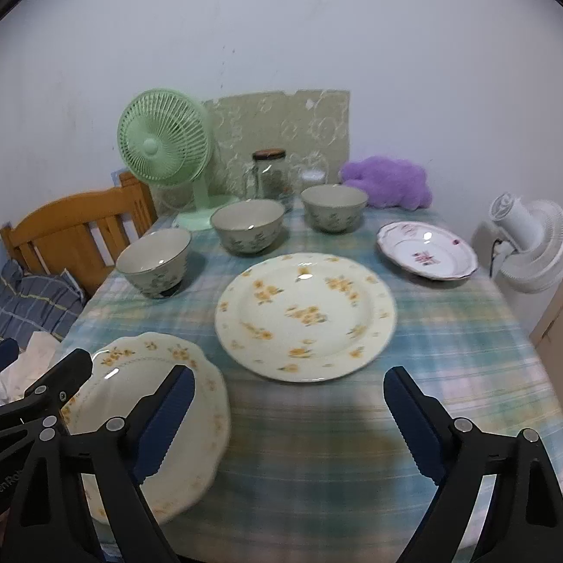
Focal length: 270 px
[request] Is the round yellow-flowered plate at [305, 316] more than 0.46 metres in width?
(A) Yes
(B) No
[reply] B
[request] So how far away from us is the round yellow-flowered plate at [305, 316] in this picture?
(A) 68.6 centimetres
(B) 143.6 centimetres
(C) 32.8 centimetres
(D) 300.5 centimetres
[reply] C
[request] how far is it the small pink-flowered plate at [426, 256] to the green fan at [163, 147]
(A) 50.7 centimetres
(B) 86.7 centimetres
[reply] A
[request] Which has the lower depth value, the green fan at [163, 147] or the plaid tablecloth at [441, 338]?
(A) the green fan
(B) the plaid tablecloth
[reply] B
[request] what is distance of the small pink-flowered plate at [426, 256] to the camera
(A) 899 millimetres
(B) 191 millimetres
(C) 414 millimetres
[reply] C
